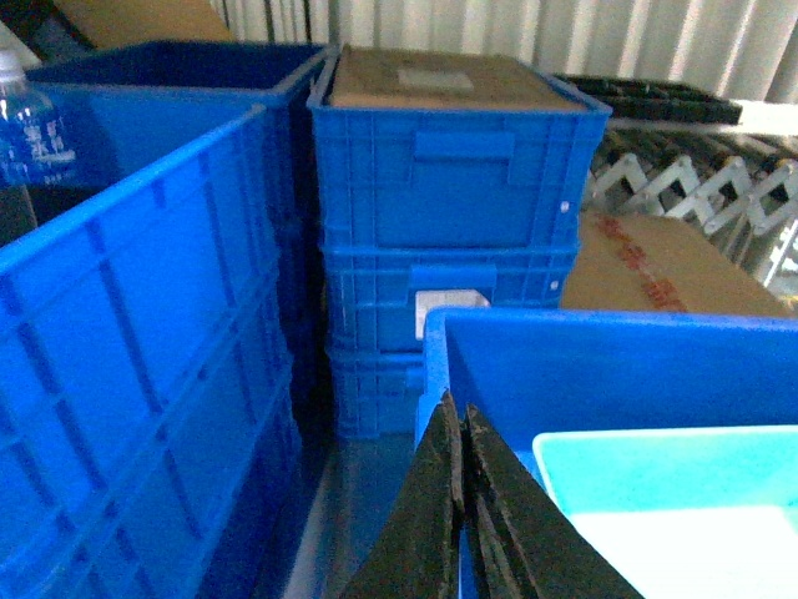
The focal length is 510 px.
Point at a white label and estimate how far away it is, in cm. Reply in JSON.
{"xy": [412, 77], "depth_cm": 66.4}
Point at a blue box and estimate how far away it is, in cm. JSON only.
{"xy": [412, 177], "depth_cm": 54.3}
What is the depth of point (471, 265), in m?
0.604
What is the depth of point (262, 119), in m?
0.490
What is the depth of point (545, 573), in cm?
6.2
